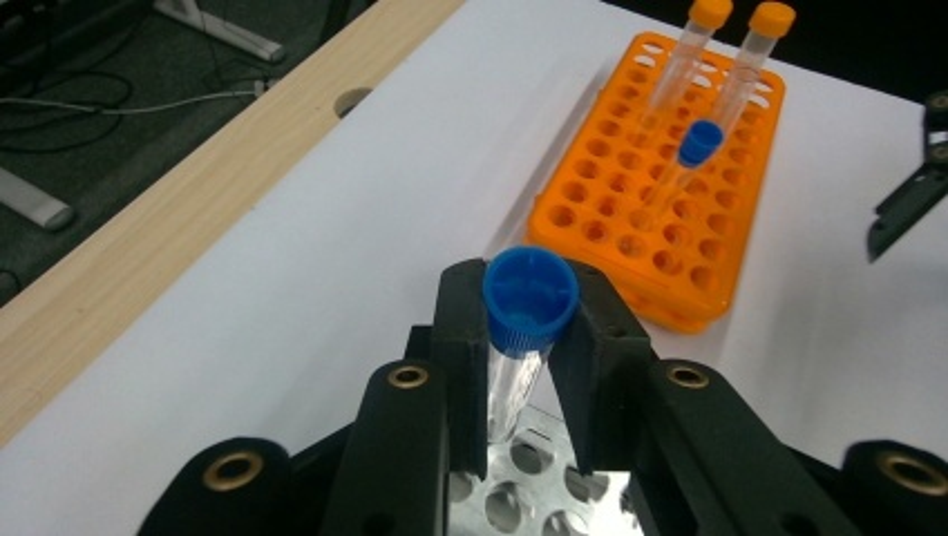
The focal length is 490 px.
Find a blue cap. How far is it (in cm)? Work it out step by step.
Location: (531, 286)
Edges: (524, 246), (538, 350)
Size in pixels = √((538 − 524)² + (350 − 246)²) = 105 px
Real size ≈ 2.0 cm
Distance = focal length × real size ÷ size in pixels = 490 × 2.0 ÷ 105 = 9.3 cm
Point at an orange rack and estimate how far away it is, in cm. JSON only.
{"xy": [669, 264], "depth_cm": 28.8}
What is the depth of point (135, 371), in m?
0.28
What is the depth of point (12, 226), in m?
1.13
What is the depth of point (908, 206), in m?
0.20
